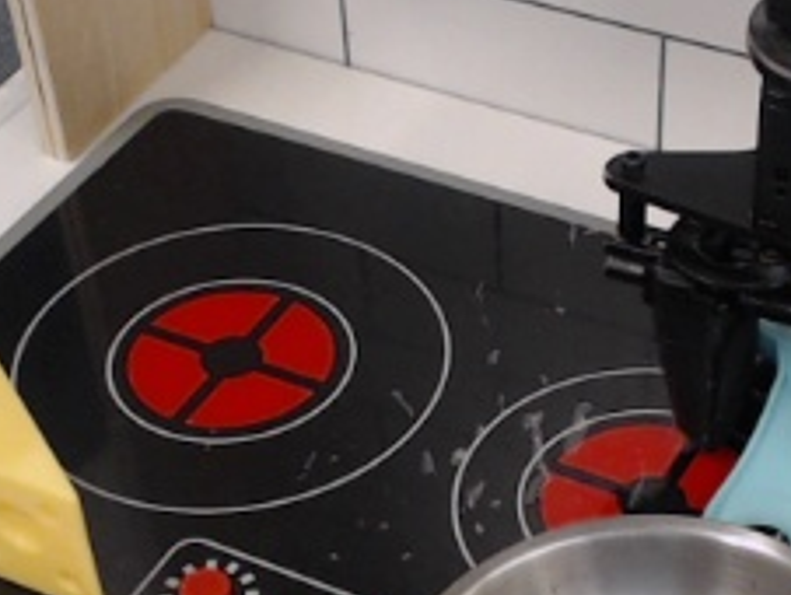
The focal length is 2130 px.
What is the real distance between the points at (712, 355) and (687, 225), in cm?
3.0
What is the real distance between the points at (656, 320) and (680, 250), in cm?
1.7
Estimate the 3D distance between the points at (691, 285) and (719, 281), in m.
0.008
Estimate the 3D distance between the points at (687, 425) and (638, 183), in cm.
6.1
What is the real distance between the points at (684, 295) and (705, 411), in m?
0.034
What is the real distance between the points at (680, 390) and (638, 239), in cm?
3.6
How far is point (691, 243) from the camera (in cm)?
46.7
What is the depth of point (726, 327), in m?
0.487
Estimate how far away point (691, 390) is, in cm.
48.4
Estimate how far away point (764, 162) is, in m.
0.437
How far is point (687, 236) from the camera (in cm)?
46.6
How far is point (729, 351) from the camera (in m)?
0.492
